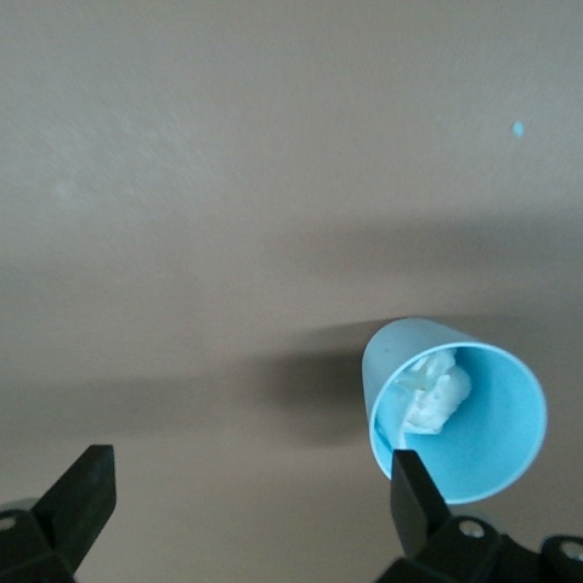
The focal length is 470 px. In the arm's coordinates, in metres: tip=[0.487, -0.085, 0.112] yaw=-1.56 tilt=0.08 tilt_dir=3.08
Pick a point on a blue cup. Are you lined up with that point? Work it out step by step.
Blue cup: pixel (491, 440)
Spot straight below the gripper: (267, 366)
Gap right in the image ≈ 0.113 m
Gap up in the image ≈ -0.023 m
Image right, in the arm's axes = (cos(yaw), sin(yaw)) = (cos(-1.56), sin(-1.56)) = (0.011, -1.000)
Image up, in the arm's axes = (-sin(yaw), cos(yaw)) = (1.000, 0.011)
Move = gap right × image right + gap up × image up = 0.113 × (0.011, -1.000) + (-0.023) × (1.000, 0.011) = (-0.022, -0.113) m
Target = tip + move = (0.487, -0.085) + (-0.022, -0.113) = (0.465, -0.198) m
Length of the move = √((-0.022)² + (-0.113)²) = 0.115 m
Lined up (within 0.02 m)? 0.115 ≥ 0.02, so no
